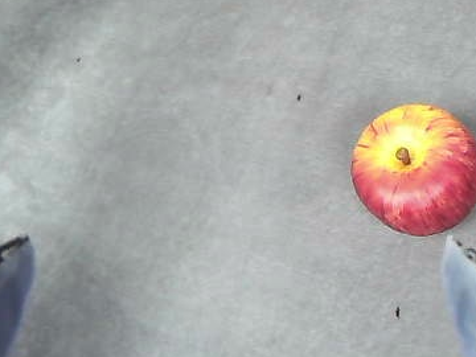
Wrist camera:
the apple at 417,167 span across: 7.2 cm
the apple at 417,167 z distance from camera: 32.1 cm
